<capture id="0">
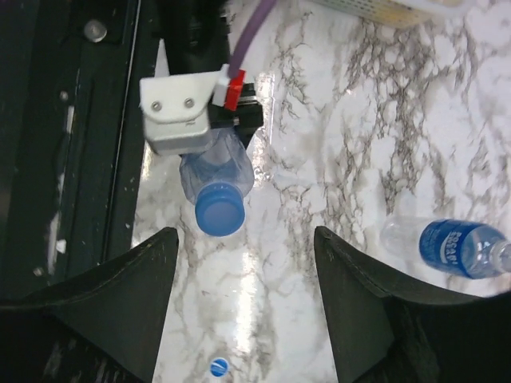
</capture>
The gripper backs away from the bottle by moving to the left.
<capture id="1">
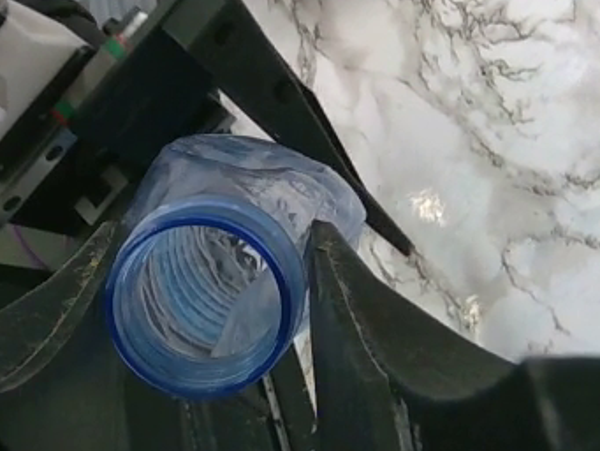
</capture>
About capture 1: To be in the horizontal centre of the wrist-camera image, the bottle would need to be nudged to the right.
